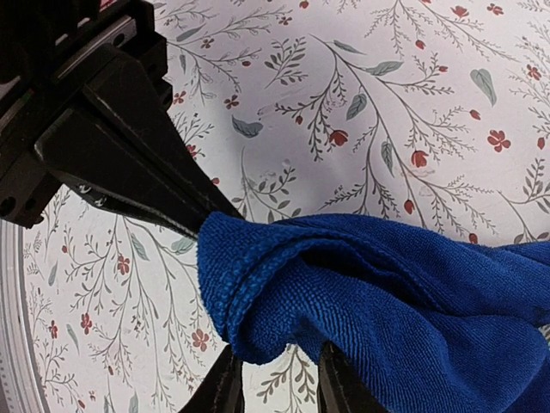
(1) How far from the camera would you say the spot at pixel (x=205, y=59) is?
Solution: 23.6 centimeters.
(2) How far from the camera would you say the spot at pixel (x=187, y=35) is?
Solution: 25.5 centimeters.
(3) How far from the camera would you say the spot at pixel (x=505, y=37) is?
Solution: 16.2 centimeters.
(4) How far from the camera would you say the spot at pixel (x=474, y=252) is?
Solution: 11.6 centimeters.
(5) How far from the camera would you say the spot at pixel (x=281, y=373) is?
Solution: 15.6 centimeters.
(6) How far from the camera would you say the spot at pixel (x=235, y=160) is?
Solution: 19.9 centimeters.
